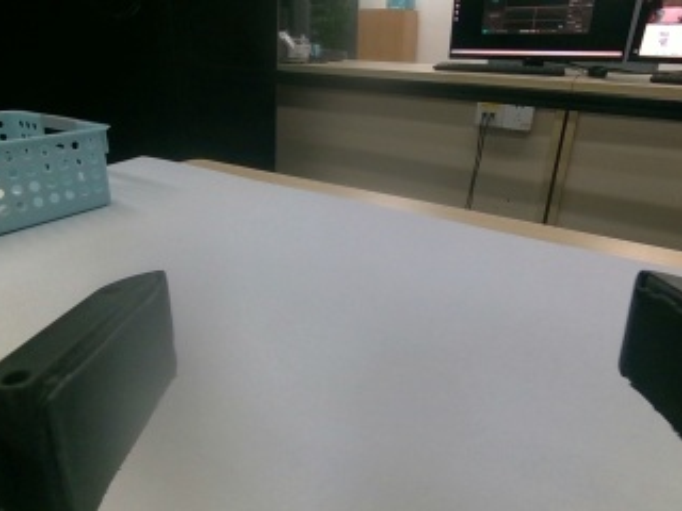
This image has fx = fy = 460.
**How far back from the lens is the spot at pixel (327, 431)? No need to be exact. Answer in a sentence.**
It's about 217mm away.

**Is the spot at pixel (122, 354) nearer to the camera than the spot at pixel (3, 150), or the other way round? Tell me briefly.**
The spot at pixel (122, 354), it seems.

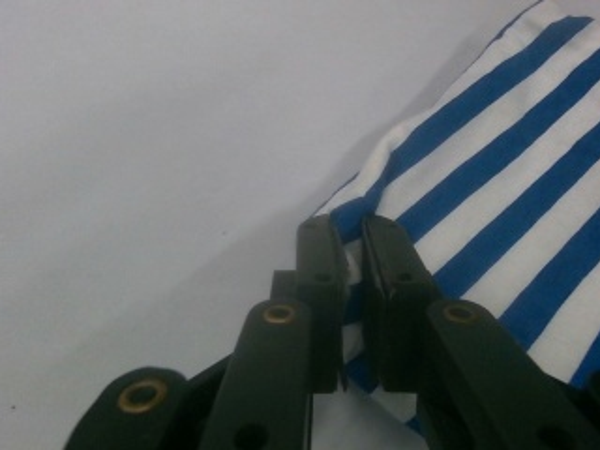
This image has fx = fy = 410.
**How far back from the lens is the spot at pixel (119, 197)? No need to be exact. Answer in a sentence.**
It's about 113mm away.

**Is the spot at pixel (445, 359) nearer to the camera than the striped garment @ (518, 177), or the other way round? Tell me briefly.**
The spot at pixel (445, 359), it seems.

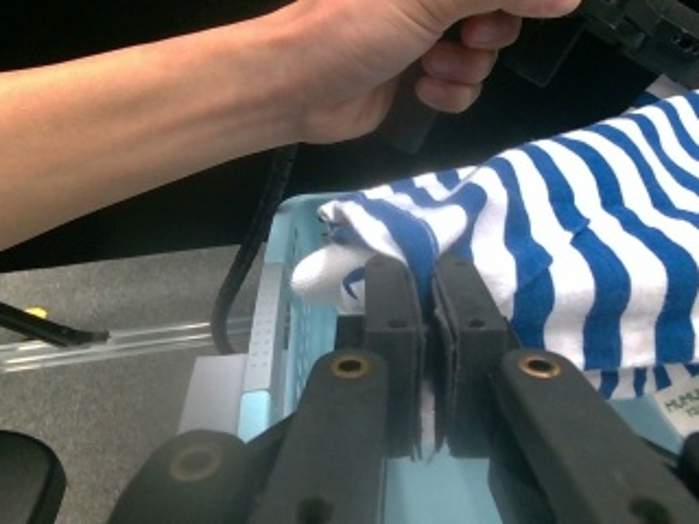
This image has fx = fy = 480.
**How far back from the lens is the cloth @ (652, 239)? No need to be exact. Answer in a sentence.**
It's about 122mm away.

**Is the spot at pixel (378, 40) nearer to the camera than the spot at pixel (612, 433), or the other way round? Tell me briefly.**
The spot at pixel (612, 433), it seems.

